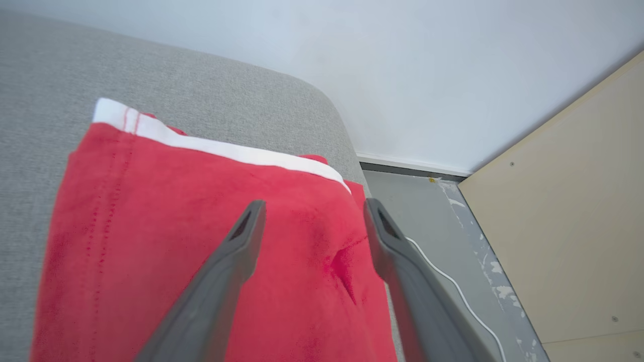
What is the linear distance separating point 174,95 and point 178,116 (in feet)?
0.102

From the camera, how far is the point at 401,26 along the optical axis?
45.7cm

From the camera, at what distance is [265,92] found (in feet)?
1.068

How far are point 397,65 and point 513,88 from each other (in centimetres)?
34.7

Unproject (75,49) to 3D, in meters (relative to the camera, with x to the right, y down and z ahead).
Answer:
(-0.241, -0.149, 0.227)

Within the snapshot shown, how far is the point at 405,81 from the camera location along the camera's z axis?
0.557m

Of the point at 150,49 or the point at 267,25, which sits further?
the point at 267,25

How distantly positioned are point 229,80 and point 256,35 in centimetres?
18.6

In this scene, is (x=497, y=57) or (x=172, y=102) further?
(x=497, y=57)

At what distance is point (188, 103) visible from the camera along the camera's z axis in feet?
0.810

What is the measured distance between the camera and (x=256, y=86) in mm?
324

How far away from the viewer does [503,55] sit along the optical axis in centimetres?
53.1

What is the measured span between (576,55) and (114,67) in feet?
2.956

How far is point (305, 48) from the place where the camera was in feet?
1.502

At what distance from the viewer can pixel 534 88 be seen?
2.068ft

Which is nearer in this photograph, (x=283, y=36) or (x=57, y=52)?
(x=57, y=52)

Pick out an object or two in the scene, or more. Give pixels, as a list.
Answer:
- garment (150,225)
- beige panel (568,210)
- thin white cable (463,297)

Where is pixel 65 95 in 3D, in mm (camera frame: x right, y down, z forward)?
(-211, -86, 192)
